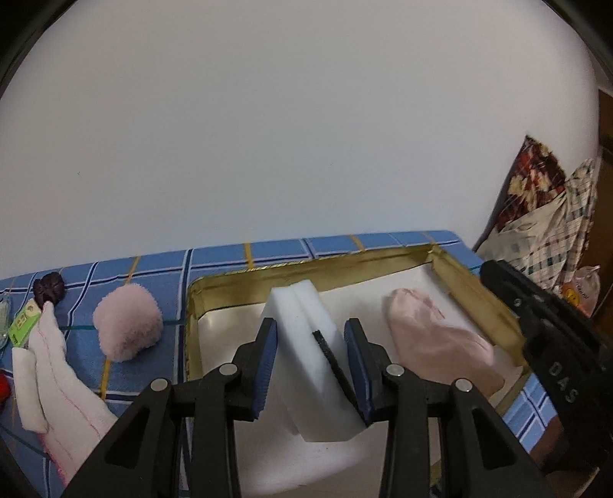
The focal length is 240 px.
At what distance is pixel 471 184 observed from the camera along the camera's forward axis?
392mm

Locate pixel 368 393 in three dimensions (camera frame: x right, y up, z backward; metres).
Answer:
(0.021, -0.045, -0.069)

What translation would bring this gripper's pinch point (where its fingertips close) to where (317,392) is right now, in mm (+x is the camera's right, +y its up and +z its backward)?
(4, -23, 37)

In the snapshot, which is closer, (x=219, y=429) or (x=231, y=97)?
(x=219, y=429)

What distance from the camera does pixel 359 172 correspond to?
11.95 inches

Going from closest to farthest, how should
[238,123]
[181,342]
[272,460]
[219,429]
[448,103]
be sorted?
[219,429], [272,460], [181,342], [238,123], [448,103]

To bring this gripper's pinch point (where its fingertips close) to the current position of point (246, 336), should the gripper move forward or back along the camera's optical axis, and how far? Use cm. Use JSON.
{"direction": "forward", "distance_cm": 6.4}

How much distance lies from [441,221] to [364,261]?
0.959 feet

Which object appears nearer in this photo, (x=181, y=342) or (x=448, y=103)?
(x=181, y=342)

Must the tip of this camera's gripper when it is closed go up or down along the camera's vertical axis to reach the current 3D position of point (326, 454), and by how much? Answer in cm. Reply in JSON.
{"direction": "down", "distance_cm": 9.6}

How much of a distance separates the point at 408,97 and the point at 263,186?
0.236m

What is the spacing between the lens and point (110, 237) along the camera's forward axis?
0.230m

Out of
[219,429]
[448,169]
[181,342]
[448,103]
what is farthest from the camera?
[448,169]

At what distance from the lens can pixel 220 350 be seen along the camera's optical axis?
17.9cm

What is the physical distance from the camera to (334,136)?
25.9cm

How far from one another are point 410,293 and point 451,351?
3.54 inches

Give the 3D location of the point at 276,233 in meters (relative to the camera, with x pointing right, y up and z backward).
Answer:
(-0.045, 0.040, -0.325)

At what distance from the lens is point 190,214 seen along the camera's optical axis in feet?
0.858

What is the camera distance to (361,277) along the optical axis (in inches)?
10.32

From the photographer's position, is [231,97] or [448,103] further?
[448,103]

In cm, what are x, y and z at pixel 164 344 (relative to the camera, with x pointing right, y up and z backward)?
(-13.1, -7.6, -17.6)

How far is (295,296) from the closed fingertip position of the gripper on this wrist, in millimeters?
19

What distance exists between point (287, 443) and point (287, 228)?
26.3cm

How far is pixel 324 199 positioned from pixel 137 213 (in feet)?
0.816

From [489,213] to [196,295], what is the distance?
2.216ft

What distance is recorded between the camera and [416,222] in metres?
0.409

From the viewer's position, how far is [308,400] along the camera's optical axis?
99 millimetres
